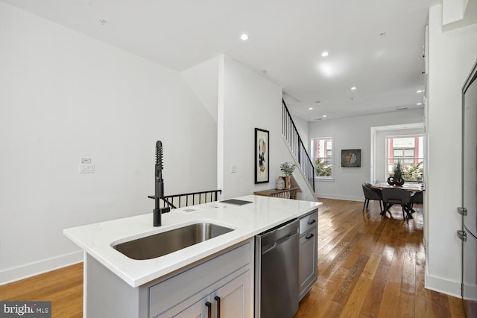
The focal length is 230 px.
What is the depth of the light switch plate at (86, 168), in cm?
294.7
